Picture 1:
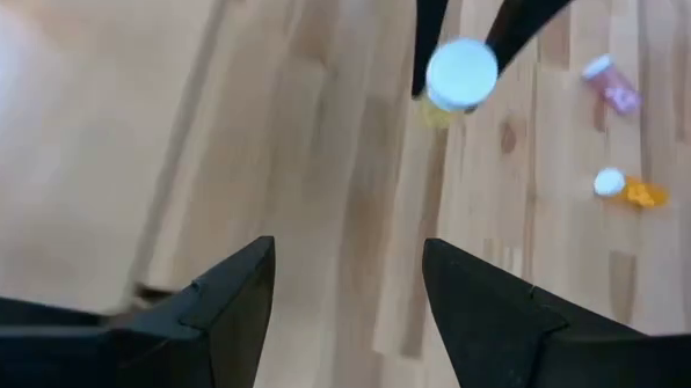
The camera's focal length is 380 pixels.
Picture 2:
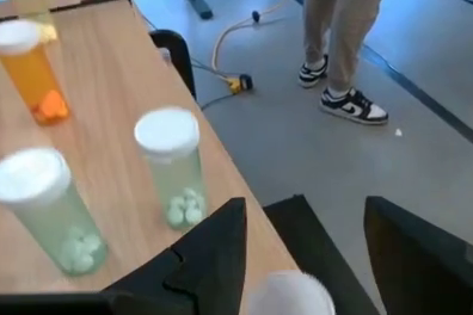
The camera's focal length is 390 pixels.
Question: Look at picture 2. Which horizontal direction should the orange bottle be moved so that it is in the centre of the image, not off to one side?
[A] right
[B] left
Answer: A

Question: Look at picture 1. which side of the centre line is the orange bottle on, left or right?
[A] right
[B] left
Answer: A

